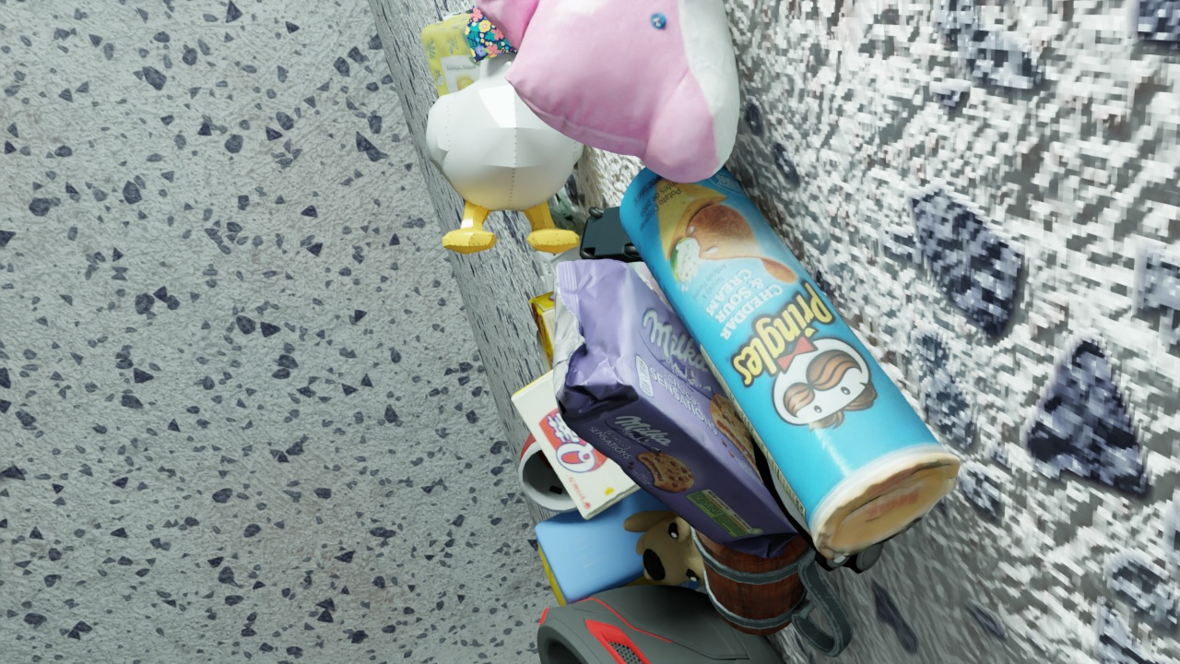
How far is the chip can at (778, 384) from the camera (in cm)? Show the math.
Edge pixels: (631, 181), (907, 529)
True span across the line of sight ≈ 22.9 cm
Span in pixels = √((907 − 631)² + (529 − 181)²) = 444 px
Focal length ≈ 850 px
Depth = focal length × true span ÷ span in pixels = 850 × 22.9 ÷ 444 = 43.8 cm
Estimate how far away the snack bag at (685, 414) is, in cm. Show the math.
Edge pixels: (574, 259), (748, 553)
True span across the line of sight ≈ 19.7 cm
Span in pixels = √((748 − 574)² + (553 − 259)²) = 342 px
Depth = focal length × true span ÷ span in pixels = 850 × 19.7 ÷ 342 = 49.0 cm
